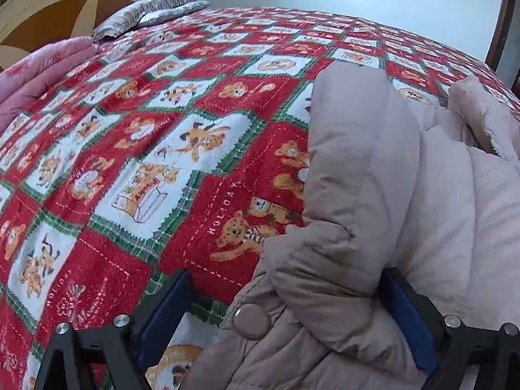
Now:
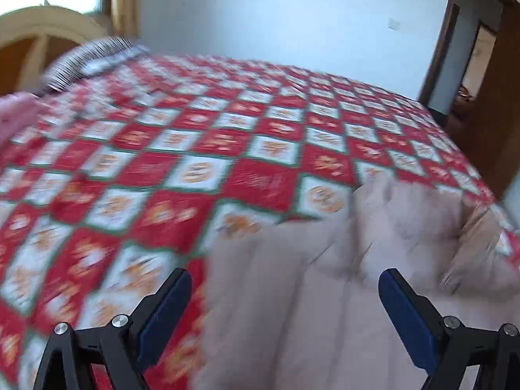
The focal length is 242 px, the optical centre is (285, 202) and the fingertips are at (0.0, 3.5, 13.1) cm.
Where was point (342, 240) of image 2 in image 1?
[447, 124]
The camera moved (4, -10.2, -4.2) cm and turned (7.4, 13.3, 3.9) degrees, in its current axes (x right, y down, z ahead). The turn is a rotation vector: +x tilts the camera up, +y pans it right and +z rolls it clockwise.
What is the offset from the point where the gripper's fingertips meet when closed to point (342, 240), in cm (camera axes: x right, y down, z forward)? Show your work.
Match in image 1: (447, 124)
Lens distortion: too large to triangulate
Depth ≈ 26.5 cm
Right of the camera ≈ 6.5 cm
Down from the camera ≈ 4.3 cm
Offset = (right, down, depth) − fingertips = (6.5, 4.3, 26.5) − (0.0, 3.5, 13.1) = (6.5, 0.8, 13.4) cm
If I closed now, would that point be between the fingertips? no
